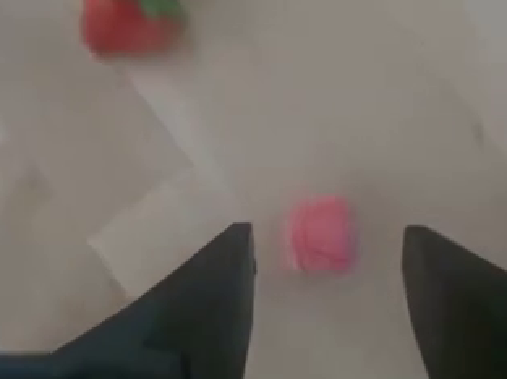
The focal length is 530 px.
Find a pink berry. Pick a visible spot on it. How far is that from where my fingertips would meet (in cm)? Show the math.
Where the fingertips would meet: at (332, 262), depth ≈ 10.9 cm
Pink berry: at (319, 234), depth ≈ 19.1 cm
Ahead = object depth − fingertip depth = 19.1 − 10.9 = 8.2 cm
Right of the fingertips ≈ 0.3 cm
Down from the fingertips ≈ 0.4 cm
Distance = √(ahead² + right² + down²) = √(8.2² + 0.3² + 0.4²) = 8.2 cm
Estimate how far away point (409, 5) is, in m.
0.204
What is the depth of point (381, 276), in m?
0.194
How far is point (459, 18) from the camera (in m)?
0.203
